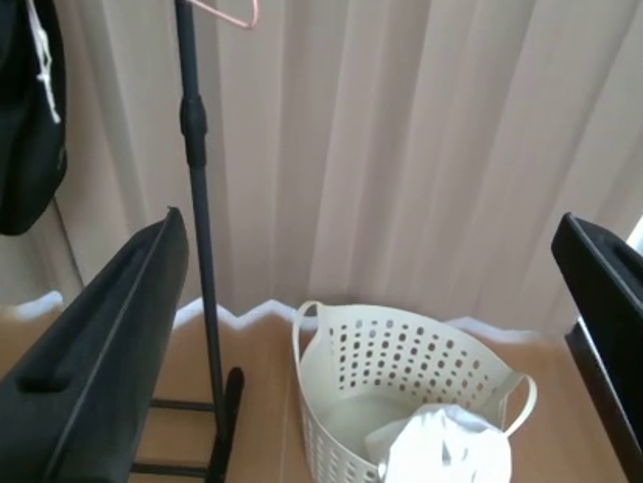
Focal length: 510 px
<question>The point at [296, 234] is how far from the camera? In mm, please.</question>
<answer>It's about 1295 millimetres away.</answer>
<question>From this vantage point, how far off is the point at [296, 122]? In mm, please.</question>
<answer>Looks like 1091 millimetres.</answer>
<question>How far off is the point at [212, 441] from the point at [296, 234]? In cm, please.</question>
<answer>Just about 54 centimetres.</answer>
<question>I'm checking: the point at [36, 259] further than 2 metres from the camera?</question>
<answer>no</answer>
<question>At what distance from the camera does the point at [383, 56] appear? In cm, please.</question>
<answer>Looks like 99 centimetres.</answer>
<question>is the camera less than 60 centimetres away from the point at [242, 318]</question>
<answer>no</answer>
